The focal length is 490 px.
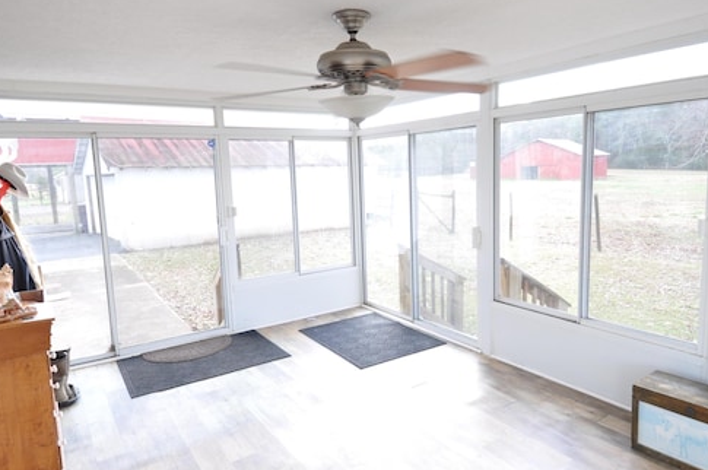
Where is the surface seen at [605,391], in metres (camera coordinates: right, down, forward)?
(1.80, 1.13, 3.40)

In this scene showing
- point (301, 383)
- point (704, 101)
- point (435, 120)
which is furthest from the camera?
point (435, 120)

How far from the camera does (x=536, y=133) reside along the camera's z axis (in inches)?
152

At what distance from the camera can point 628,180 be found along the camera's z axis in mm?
3241

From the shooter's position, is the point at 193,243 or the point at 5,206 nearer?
the point at 5,206

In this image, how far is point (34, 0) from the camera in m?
2.37

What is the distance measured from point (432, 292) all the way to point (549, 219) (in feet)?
5.69

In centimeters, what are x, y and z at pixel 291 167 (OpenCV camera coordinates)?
(-70, -76, 566)

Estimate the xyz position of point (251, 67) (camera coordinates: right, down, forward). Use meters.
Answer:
(-0.47, -0.77, 2.34)

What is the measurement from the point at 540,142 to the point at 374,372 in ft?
7.66

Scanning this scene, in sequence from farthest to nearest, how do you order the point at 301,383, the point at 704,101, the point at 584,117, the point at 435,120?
1. the point at 435,120
2. the point at 301,383
3. the point at 584,117
4. the point at 704,101

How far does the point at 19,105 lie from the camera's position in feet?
14.1

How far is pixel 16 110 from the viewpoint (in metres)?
4.30

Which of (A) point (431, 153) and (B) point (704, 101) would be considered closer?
(B) point (704, 101)

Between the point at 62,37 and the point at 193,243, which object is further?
the point at 193,243

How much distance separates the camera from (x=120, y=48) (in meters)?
3.23

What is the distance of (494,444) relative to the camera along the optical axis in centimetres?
296

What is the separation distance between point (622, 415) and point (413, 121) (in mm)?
3232

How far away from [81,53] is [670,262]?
13.2 feet

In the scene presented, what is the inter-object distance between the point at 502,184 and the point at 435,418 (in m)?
2.02

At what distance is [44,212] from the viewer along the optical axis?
4504mm

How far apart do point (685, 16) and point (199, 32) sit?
277 centimetres

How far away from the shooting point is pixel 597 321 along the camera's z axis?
348 cm
